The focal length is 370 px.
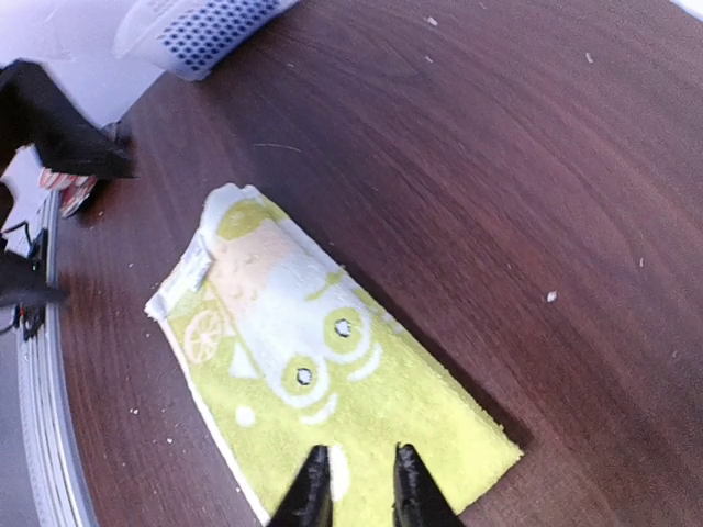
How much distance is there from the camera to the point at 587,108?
192 millimetres

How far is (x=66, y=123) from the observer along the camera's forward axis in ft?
0.415

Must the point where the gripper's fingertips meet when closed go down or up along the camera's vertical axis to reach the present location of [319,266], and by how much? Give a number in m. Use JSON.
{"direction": "up", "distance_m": 0.052}

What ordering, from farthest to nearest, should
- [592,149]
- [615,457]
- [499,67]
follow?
[499,67], [592,149], [615,457]

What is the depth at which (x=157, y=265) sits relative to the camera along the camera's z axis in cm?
30.0

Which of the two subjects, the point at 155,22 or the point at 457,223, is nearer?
the point at 457,223

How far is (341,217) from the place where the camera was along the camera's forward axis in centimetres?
23.5

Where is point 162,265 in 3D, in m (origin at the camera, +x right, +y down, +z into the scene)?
(-0.171, 0.003, 0.297)

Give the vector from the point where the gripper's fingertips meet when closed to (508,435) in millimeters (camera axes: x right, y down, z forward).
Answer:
(69, 27, 61)

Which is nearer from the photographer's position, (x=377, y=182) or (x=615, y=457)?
(x=615, y=457)

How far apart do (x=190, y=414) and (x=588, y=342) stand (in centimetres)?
24.9

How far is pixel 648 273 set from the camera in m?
0.148

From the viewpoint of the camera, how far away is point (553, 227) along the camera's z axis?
0.586 feet

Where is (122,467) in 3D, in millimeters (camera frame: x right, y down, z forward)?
(-199, 174, 239)

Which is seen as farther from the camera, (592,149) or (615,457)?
(592,149)

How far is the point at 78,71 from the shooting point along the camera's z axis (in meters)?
0.437

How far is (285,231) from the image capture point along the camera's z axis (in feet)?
0.757

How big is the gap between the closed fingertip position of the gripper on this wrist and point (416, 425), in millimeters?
79

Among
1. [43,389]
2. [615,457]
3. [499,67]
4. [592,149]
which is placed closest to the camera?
[615,457]

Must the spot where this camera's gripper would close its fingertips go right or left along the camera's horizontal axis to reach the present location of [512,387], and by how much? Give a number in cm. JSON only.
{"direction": "right", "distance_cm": 7.2}

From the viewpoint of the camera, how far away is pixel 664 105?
6.65 inches

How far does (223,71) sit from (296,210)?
26.0 centimetres

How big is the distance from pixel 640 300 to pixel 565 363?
0.052 metres

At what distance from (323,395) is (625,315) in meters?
0.159

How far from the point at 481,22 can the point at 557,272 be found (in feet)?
0.722

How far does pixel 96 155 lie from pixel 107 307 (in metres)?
0.239

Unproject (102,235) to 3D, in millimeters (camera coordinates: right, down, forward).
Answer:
(-303, -31, 372)
